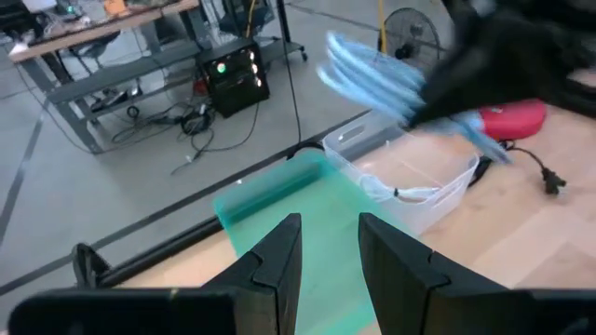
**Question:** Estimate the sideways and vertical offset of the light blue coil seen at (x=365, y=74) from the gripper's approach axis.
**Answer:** Move the gripper 3.5 cm right and 4.7 cm up.

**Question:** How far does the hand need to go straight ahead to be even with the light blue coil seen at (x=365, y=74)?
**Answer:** Around 12.5 cm to go.

